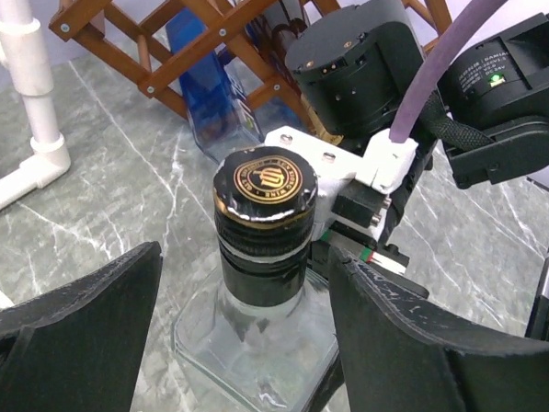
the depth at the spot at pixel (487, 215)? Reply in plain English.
Measured from the camera, the spot at pixel (487, 215) is 0.550 m away.
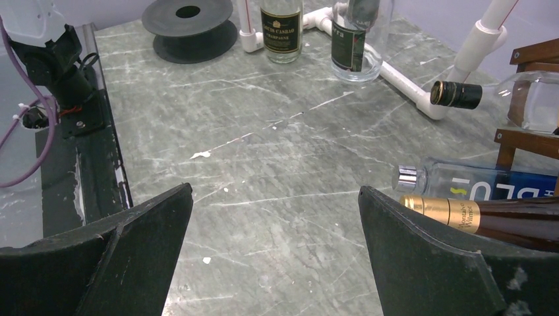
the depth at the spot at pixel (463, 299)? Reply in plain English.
Measured from the camera, the spot at pixel (463, 299) is 0.062 m away.
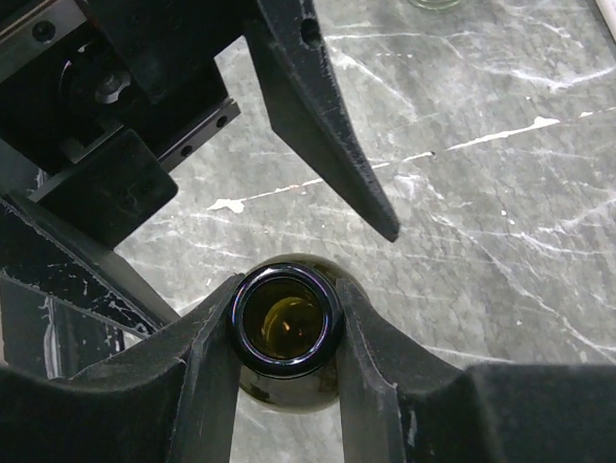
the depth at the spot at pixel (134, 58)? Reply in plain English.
Measured from the camera, the spot at pixel (134, 58) is 0.136 m away.
